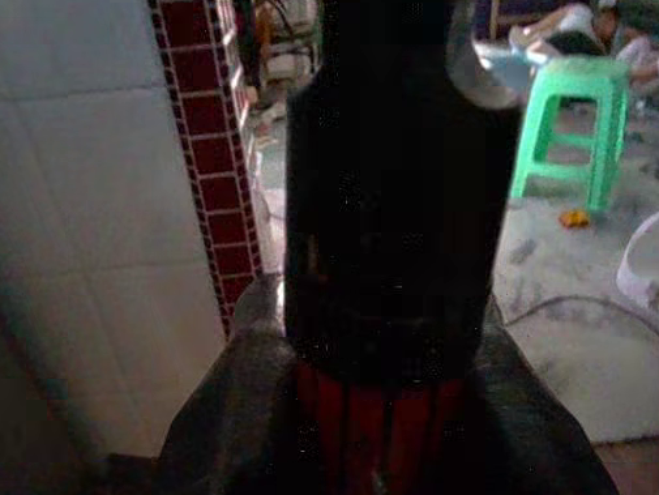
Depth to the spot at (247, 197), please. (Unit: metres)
0.681 m
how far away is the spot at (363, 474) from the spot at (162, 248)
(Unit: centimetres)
68.8 cm
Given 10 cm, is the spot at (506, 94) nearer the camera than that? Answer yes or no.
yes
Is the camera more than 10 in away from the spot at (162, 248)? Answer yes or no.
yes
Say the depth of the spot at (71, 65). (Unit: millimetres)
588 mm
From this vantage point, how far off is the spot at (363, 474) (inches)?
2.5 in
